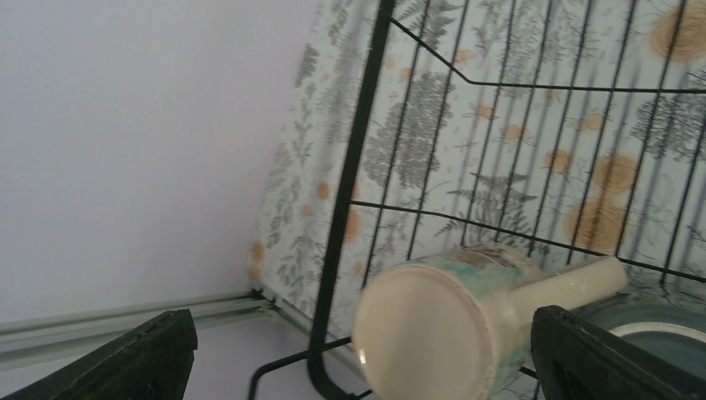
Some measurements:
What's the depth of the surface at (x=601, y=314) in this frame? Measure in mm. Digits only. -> 179
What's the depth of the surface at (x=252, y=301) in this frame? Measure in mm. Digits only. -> 513
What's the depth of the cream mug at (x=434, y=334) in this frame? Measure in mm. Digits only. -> 168
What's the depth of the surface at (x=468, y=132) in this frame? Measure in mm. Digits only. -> 336
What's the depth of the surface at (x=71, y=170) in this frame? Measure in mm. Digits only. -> 326
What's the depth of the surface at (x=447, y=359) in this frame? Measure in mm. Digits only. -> 163
